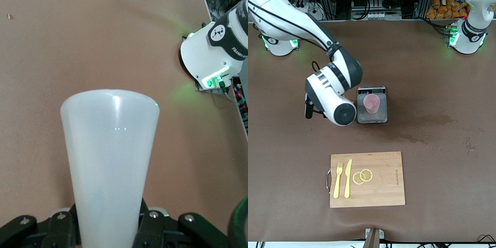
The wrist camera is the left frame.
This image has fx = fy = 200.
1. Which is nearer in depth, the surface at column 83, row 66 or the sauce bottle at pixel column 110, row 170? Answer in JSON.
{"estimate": "sauce bottle at pixel column 110, row 170"}
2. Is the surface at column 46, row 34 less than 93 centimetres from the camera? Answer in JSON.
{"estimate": true}
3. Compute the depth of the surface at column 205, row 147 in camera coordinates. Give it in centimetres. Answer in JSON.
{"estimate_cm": 52.0}
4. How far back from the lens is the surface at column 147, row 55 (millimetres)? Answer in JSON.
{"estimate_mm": 506}
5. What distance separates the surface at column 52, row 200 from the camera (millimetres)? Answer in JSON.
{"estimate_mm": 296}
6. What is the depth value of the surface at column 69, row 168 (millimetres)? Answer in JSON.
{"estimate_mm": 323}
